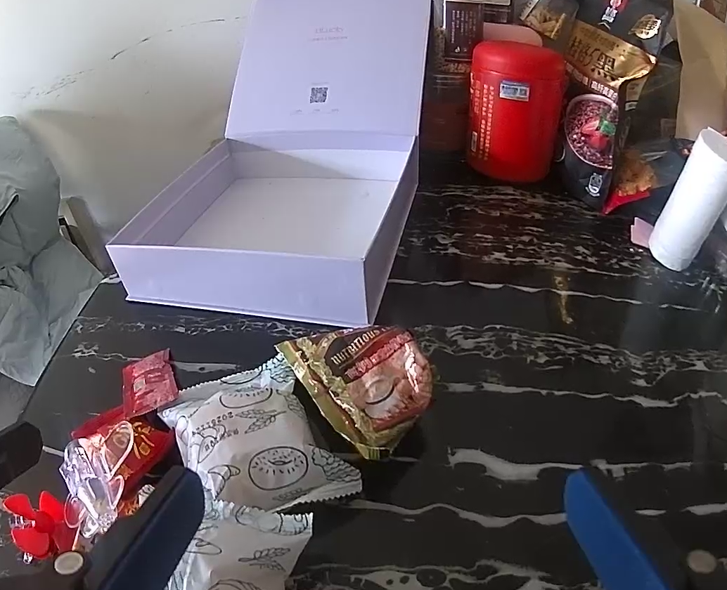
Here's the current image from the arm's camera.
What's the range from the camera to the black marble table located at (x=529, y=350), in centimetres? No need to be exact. approximately 28 cm
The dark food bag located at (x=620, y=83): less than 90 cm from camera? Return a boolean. true
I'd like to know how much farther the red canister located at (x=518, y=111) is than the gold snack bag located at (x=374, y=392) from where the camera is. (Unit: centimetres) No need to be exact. approximately 18 cm
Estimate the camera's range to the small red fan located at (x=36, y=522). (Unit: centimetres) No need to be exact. approximately 17 cm
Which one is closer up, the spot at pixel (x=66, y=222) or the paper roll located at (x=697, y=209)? the paper roll located at (x=697, y=209)
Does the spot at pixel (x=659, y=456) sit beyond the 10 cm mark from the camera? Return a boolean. true
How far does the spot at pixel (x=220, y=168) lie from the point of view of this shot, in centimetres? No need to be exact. approximately 47 cm
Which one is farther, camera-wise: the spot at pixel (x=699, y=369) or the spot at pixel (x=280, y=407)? the spot at pixel (x=699, y=369)
